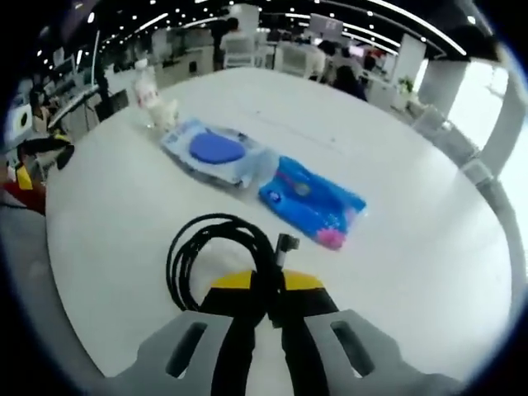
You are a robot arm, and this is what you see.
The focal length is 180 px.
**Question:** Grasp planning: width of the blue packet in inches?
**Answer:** 2.9

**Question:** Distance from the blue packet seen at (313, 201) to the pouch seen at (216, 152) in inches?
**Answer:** 6.9

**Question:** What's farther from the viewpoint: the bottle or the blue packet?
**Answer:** bottle

